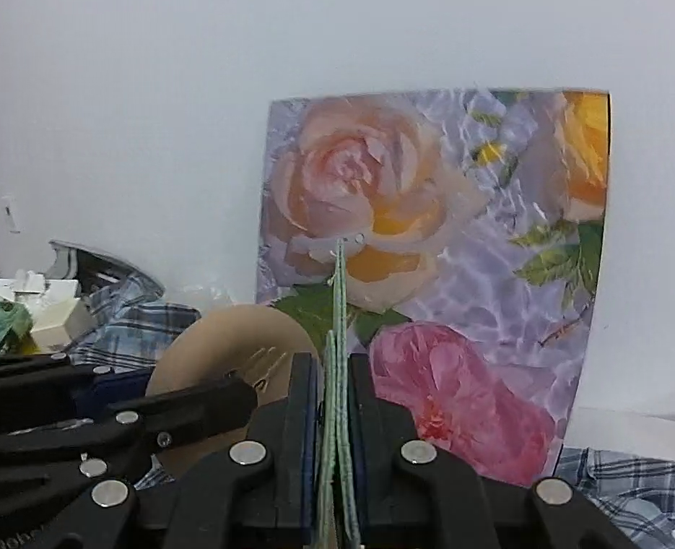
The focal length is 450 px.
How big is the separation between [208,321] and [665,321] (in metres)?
0.383

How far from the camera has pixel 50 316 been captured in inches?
18.24

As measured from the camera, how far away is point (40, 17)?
22.87 inches

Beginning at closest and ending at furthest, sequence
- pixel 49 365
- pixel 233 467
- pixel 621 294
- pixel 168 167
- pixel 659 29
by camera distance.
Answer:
1. pixel 233 467
2. pixel 49 365
3. pixel 659 29
4. pixel 621 294
5. pixel 168 167

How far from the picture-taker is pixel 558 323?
11.10 inches

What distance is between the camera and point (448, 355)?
1.077 ft

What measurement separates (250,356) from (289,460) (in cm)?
8.9

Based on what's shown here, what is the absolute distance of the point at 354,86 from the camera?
15.21 inches

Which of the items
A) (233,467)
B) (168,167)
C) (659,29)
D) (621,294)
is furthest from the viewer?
(168,167)

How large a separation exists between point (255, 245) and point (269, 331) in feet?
1.158

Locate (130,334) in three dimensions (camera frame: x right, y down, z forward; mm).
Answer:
(-225, 67, 444)

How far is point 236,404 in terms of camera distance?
0.481 feet

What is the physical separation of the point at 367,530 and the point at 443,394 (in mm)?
282

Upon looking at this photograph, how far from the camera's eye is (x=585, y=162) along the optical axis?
0.262 m

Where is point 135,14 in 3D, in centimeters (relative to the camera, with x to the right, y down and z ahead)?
(-27.1, -34.8, 47.7)

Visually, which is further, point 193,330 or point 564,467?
point 564,467

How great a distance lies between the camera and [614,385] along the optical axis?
0.363m

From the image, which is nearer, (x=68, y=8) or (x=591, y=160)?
(x=591, y=160)

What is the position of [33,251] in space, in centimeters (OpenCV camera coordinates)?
(-69.3, -4.5, 84.2)

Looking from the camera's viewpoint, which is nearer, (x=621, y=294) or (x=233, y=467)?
(x=233, y=467)

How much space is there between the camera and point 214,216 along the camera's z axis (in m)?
0.527

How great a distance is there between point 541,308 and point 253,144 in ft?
1.100

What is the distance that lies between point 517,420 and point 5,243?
1.207 meters
